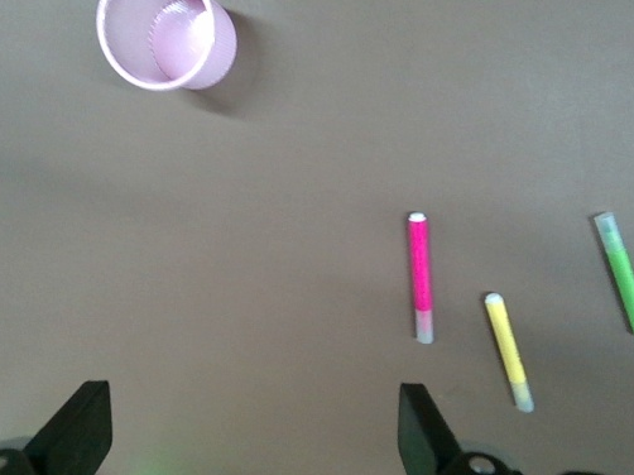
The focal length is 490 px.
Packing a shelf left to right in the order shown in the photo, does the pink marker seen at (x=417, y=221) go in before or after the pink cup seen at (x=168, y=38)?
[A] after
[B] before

[A]

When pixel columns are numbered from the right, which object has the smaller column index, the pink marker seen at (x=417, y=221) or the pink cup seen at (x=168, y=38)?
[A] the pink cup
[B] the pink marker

[B]

